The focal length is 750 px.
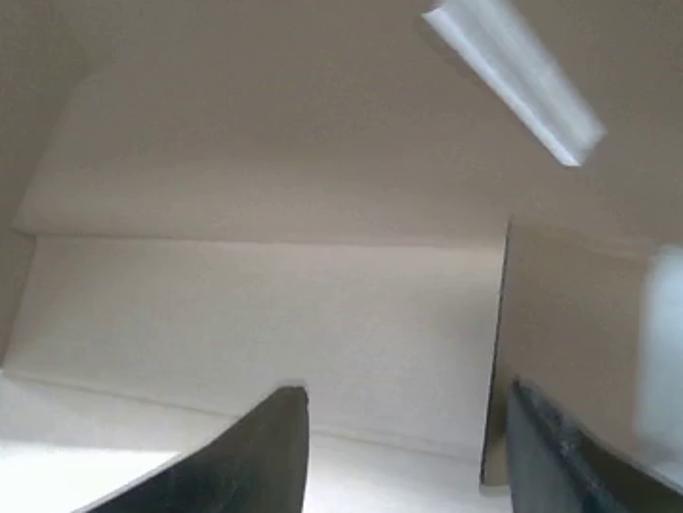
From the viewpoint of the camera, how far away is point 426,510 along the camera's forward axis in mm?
208

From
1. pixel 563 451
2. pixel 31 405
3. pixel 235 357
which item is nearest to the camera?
pixel 563 451

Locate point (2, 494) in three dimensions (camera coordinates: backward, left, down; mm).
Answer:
(-323, 142, 101)

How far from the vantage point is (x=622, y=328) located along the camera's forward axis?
0.185 meters

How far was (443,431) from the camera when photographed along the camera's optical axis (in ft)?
0.686

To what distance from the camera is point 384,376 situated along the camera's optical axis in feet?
0.731

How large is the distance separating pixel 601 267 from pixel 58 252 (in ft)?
0.744

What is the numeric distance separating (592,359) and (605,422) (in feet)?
0.054

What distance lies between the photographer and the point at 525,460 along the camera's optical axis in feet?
0.383

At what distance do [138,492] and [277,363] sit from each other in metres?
0.158

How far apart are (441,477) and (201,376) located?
0.099 meters

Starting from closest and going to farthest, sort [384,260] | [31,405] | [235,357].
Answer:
[384,260] → [235,357] → [31,405]

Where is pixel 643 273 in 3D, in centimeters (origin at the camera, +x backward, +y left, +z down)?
(-18.4, -7.7, 0.4)

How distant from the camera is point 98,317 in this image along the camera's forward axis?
0.990 feet

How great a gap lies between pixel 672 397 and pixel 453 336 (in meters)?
0.062

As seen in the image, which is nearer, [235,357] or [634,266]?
[634,266]

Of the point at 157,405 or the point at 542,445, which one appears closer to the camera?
the point at 542,445

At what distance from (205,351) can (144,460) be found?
49mm

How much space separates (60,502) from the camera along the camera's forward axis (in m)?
0.301

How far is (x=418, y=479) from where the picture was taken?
21.1 centimetres

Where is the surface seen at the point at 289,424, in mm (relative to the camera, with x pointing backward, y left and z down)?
(-123, 8, 28)

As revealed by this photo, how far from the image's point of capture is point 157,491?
0.090m
